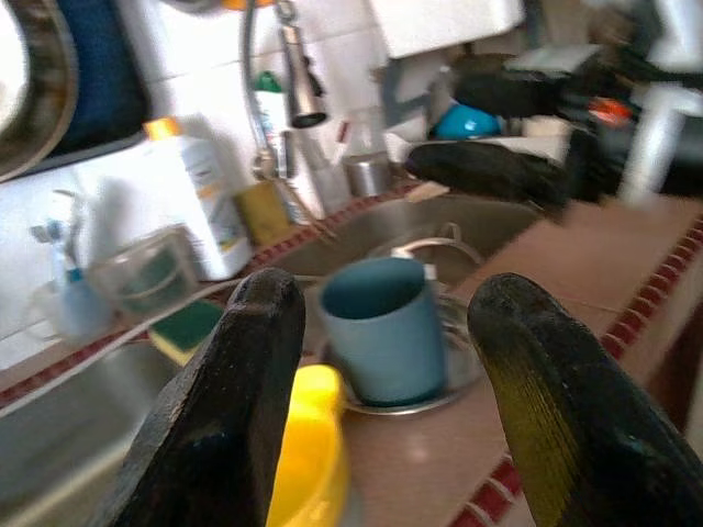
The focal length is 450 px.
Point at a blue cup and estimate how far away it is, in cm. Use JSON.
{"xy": [381, 327], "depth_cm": 27.5}
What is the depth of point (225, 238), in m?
0.625
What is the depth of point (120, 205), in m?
0.616
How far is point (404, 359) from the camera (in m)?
0.290
